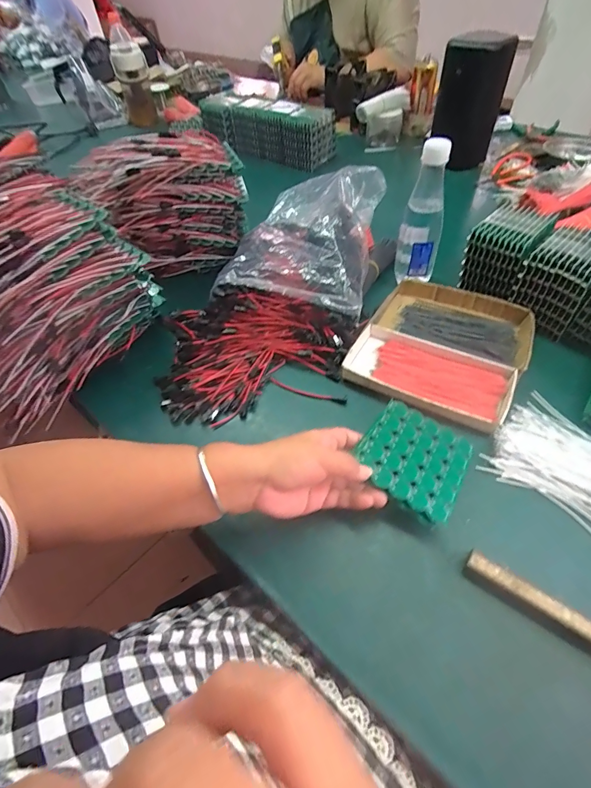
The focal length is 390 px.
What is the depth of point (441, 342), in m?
0.48
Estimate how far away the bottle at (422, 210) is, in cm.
52.9
